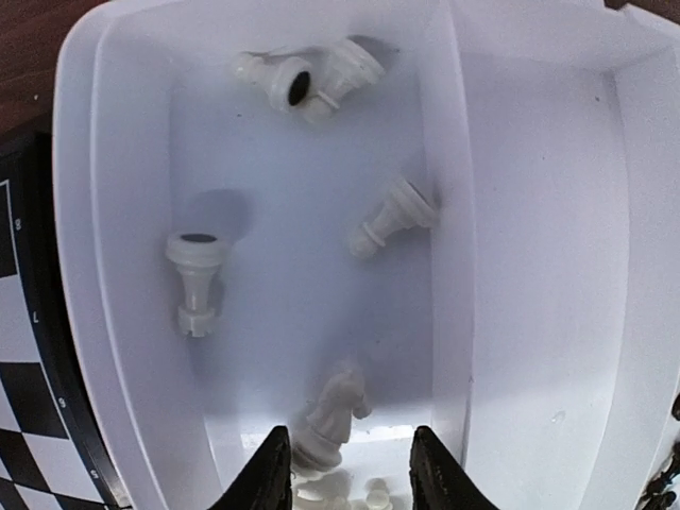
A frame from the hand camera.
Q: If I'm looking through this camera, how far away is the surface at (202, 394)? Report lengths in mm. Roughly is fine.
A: 105
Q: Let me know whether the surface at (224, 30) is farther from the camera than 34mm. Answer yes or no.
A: yes
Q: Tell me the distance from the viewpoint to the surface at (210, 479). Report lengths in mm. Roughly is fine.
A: 104
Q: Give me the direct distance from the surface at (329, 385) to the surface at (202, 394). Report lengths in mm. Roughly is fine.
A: 42
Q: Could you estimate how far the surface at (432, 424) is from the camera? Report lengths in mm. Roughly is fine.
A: 106
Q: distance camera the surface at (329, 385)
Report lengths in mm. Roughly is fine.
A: 105
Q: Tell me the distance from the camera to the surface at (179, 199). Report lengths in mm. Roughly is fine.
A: 99
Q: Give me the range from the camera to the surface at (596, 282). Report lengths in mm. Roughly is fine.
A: 104
